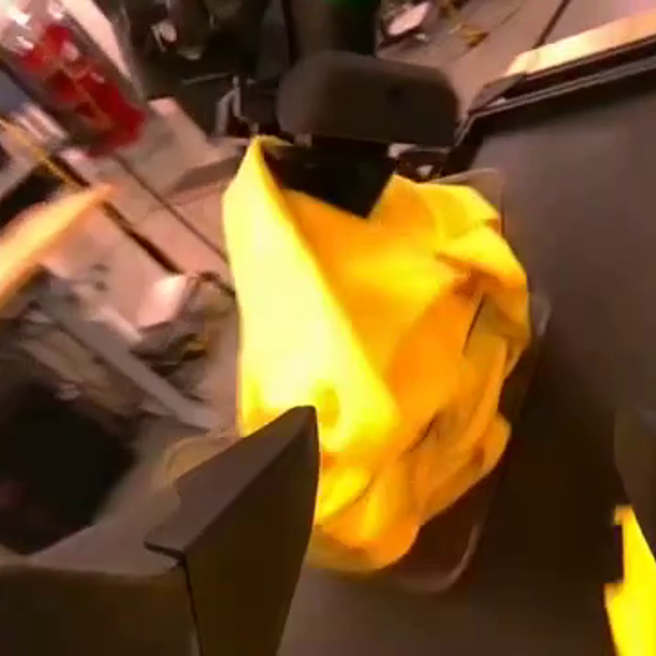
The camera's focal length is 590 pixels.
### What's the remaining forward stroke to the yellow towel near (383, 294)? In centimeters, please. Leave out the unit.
17.1

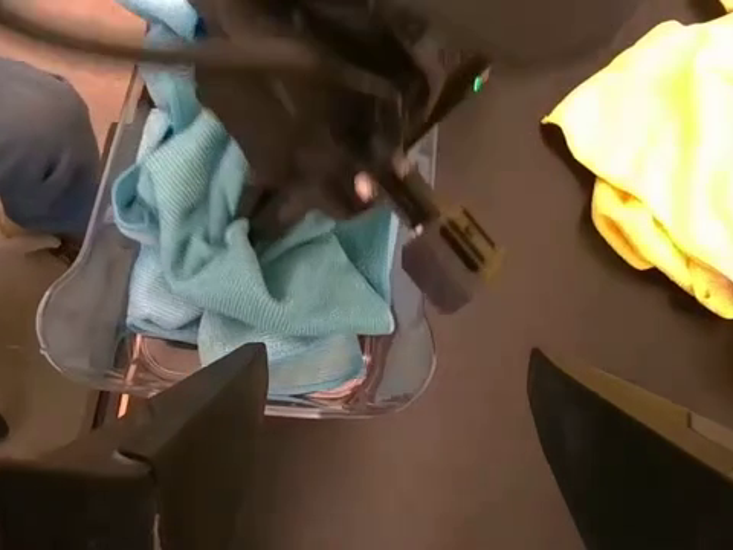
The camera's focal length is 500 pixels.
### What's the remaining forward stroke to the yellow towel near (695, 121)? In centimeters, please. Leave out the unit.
28.1

